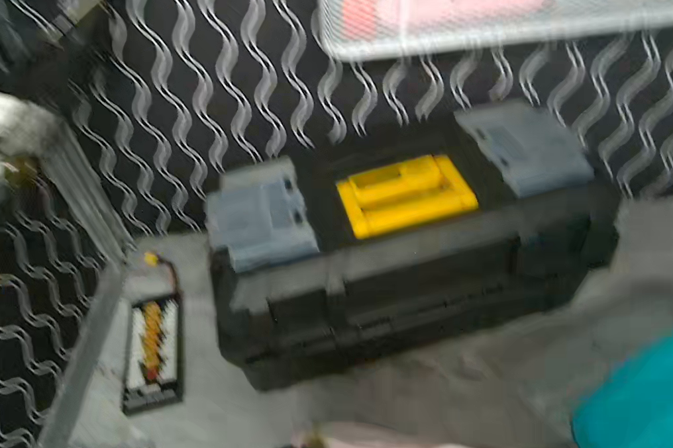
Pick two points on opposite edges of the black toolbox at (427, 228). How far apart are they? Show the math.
Actual span ≈ 36.6 cm
Endpoints: (213, 290), (601, 179)
Apparent span = √((601 - 213)² + (290 - 179)²) = 404 px
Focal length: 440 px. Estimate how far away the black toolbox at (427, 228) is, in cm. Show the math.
Distance = focal length × actual span / apparent span = 440 × 36.6 / 404 = 39.9 cm
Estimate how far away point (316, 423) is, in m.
0.475
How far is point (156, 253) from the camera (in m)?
0.682
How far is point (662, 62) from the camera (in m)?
0.519
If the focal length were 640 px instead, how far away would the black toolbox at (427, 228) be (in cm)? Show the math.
Distance = focal length × actual span / apparent span = 640 × 36.6 / 404 = 58.0 cm
